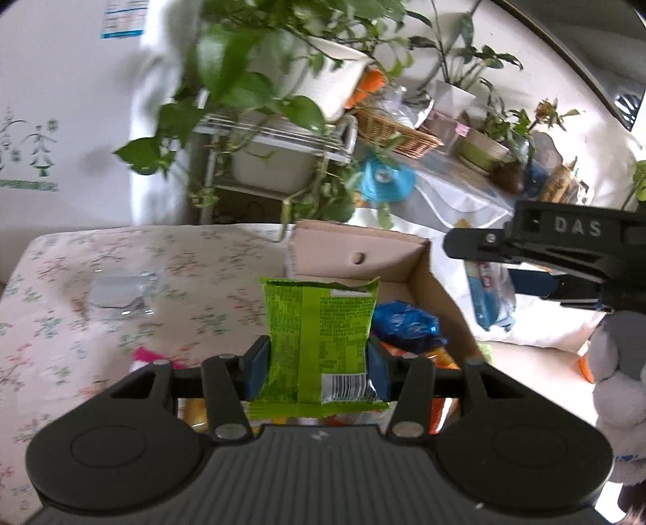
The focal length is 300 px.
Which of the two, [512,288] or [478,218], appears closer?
[512,288]

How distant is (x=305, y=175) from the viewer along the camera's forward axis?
655mm

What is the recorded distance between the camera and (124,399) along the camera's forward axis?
6.3 centimetres

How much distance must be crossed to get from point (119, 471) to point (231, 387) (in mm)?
41

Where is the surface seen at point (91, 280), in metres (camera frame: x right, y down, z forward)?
(-0.279, 0.010, 0.290)

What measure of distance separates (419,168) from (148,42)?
486 mm

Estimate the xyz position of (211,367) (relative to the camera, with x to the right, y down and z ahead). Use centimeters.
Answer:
(-3.4, 3.0, 8.8)

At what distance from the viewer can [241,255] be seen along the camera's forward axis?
40.8 centimetres

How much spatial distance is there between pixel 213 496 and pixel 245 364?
63mm

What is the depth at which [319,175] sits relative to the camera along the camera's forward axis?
15.57 inches

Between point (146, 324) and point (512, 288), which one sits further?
point (146, 324)

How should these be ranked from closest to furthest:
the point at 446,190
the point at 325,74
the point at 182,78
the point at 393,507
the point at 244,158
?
the point at 393,507
the point at 325,74
the point at 182,78
the point at 446,190
the point at 244,158

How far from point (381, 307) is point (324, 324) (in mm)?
181

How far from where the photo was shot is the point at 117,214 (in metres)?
0.368

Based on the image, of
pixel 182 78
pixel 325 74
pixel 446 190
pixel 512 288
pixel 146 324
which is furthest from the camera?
pixel 446 190

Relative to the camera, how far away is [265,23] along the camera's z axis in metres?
0.254

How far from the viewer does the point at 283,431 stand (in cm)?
6.1

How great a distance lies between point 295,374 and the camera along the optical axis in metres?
0.129

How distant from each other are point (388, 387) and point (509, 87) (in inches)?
36.91

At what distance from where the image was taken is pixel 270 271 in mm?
399

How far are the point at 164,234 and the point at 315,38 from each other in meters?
0.340

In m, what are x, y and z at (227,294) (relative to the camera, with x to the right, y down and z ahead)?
(-0.109, 0.026, 0.346)

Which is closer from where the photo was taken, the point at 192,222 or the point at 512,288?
the point at 512,288
